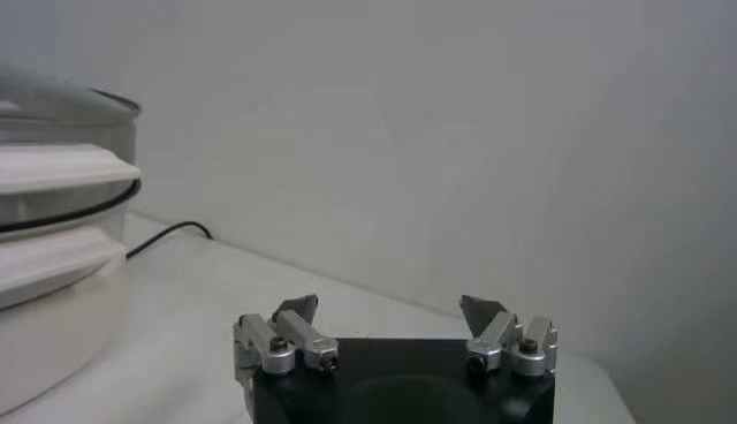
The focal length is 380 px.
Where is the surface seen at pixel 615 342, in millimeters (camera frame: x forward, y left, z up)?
(500, -325, -173)

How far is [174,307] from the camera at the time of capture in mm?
437

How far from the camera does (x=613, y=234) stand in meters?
0.471

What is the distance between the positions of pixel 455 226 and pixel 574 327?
211 mm

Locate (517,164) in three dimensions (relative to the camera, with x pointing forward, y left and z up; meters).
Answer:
(0.484, -0.186, 0.063)

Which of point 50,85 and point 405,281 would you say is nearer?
point 50,85

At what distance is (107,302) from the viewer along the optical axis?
0.321 meters

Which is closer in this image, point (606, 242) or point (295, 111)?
point (606, 242)

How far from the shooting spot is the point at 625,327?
0.493 meters

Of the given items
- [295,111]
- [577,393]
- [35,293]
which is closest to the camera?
[35,293]

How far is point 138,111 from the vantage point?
0.325 metres

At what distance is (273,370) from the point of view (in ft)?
0.459

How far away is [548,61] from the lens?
0.449 m

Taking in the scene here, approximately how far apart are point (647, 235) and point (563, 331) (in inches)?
6.48

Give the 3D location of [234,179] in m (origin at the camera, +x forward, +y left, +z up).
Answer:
(0.597, 0.220, 0.055)

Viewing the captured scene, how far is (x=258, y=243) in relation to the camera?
0.611m

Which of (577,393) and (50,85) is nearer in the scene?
(50,85)

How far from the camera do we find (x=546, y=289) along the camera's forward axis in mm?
509

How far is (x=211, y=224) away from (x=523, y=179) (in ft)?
1.602

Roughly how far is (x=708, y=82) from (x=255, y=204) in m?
0.601

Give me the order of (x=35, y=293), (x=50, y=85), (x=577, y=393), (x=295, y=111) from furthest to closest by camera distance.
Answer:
(x=295, y=111), (x=577, y=393), (x=50, y=85), (x=35, y=293)

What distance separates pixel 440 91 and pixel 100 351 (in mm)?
469

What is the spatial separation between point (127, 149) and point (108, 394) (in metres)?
0.203
